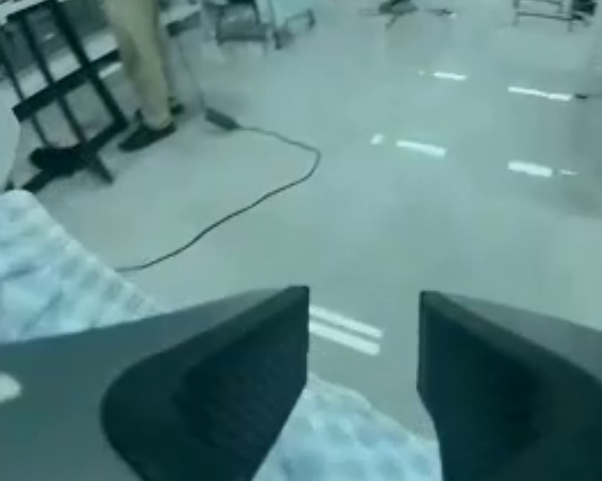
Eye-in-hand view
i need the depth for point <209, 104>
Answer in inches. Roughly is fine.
About 68 in.
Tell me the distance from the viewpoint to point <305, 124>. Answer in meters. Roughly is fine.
About 1.48 m.
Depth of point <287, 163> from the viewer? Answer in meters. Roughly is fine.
About 1.33 m.
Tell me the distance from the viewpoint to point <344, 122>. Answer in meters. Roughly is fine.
About 1.45 m.
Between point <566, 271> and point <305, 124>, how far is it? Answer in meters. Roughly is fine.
About 1.16 m.
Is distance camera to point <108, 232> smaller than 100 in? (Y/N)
Y.
